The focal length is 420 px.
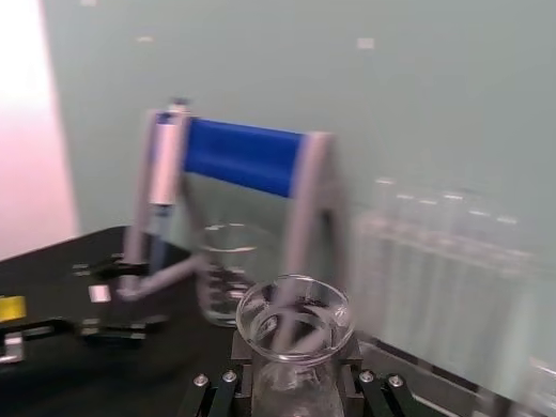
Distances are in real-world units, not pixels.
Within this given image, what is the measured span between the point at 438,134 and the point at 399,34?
10.8cm

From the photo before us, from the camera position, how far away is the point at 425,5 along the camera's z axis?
402 mm

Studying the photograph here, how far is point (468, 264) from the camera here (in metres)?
0.429

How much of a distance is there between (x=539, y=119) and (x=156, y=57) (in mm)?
568

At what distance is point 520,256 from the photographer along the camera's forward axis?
379 mm

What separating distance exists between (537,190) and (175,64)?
533 millimetres

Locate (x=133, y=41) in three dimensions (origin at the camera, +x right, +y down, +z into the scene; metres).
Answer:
(-0.251, -0.290, 0.725)

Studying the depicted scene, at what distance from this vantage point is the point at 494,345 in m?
0.437

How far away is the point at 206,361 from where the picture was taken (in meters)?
0.493

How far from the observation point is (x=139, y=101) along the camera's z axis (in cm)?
75.8

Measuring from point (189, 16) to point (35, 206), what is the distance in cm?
65.6

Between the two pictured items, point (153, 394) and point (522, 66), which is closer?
point (522, 66)

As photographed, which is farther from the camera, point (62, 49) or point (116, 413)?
point (62, 49)

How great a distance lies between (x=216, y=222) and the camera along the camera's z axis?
0.708 meters

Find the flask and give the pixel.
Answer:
(291, 319)

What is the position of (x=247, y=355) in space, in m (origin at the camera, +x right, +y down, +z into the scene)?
(-0.011, 0.051, 0.146)

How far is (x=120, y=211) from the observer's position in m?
0.916

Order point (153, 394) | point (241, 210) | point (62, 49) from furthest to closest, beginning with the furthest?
1. point (62, 49)
2. point (241, 210)
3. point (153, 394)
